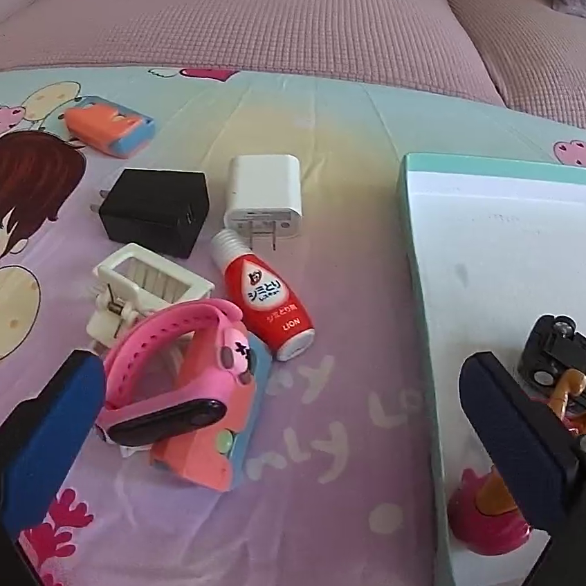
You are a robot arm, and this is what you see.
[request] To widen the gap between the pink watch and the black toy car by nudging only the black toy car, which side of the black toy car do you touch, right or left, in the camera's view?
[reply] left
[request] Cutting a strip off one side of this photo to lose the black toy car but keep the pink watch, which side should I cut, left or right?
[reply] right
